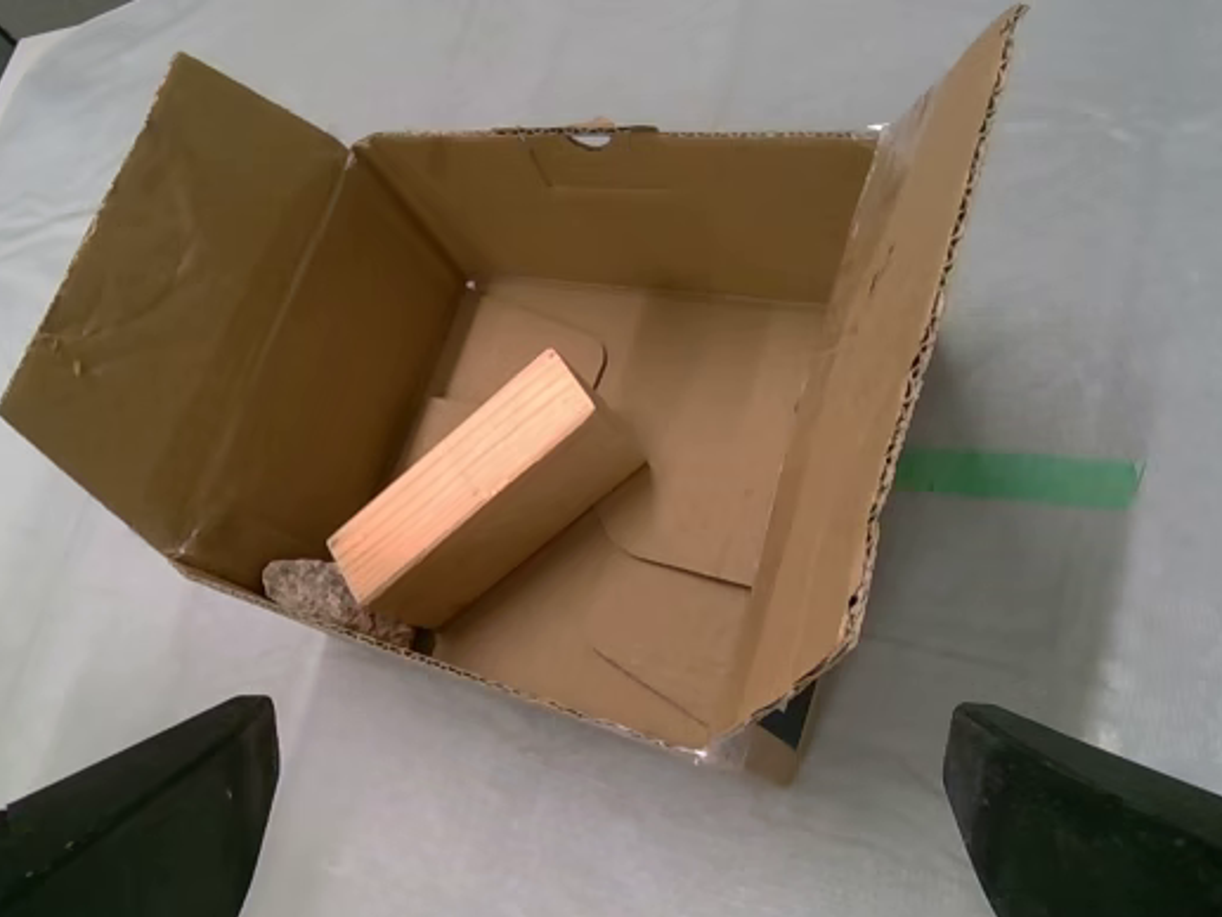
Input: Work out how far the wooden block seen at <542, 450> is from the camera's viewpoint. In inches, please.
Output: 13.6 in
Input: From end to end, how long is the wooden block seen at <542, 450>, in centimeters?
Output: 12.1 cm
